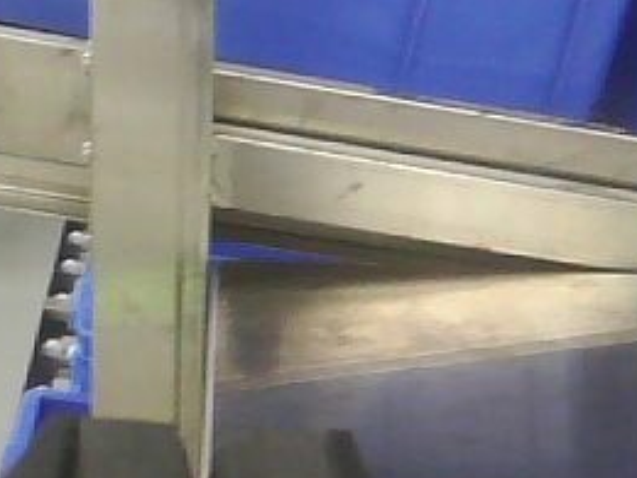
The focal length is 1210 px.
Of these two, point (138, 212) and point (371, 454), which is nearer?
point (371, 454)

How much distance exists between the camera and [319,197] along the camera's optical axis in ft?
2.11

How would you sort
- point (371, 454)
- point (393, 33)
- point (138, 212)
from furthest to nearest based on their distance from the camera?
point (393, 33)
point (138, 212)
point (371, 454)

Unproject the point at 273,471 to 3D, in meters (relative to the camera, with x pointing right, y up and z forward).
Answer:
(-0.004, -0.020, 0.103)

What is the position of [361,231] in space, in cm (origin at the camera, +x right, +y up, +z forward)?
(2.3, 0.4, 65.7)

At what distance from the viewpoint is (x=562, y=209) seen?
26.39 inches

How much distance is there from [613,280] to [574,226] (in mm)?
36

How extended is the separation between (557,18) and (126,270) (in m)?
0.33

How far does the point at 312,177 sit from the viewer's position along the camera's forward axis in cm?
63.9

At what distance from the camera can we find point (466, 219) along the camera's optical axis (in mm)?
662

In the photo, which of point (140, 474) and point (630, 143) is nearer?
point (140, 474)

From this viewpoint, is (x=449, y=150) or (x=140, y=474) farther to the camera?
(x=449, y=150)

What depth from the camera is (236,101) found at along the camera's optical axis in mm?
655

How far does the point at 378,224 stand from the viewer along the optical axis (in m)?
0.65

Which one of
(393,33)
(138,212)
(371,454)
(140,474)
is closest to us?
(140,474)

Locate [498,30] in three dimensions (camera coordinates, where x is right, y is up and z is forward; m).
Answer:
(0.112, 0.131, 0.780)

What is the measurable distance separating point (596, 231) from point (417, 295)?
113mm

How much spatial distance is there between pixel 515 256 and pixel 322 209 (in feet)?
0.37

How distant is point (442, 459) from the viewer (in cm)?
45.4

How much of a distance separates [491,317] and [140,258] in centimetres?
18.0

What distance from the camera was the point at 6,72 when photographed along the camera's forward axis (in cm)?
63.3

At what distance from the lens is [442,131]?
673 mm

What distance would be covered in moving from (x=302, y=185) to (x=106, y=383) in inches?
5.87
